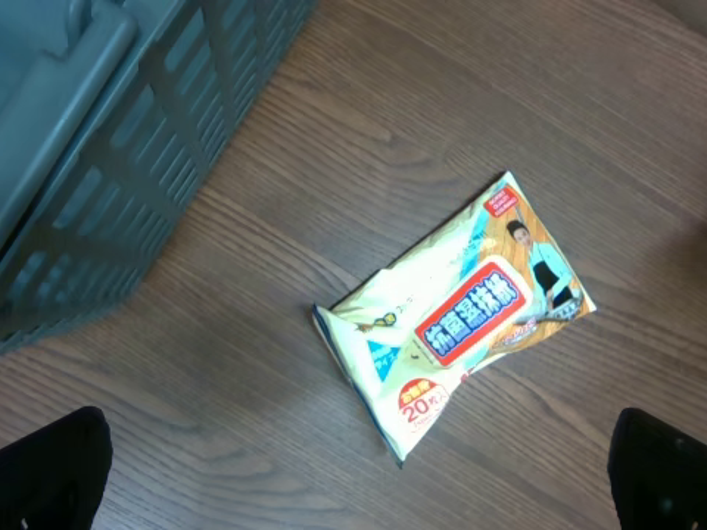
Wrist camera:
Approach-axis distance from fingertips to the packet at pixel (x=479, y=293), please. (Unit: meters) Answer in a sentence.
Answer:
Looking down the gripper's axis, the fingertips are behind the packet at pixel (x=479, y=293) by 0.251 m.
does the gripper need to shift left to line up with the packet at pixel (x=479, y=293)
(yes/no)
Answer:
no
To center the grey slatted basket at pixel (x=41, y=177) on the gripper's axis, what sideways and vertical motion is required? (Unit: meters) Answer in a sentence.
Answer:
To line the gripper up with the grey slatted basket at pixel (x=41, y=177) in its own frame, it should move 0.087 m left and 0.036 m up.
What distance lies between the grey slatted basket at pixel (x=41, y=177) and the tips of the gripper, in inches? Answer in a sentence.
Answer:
Measured from the fingertips, the grey slatted basket at pixel (x=41, y=177) is 4.4 in away.
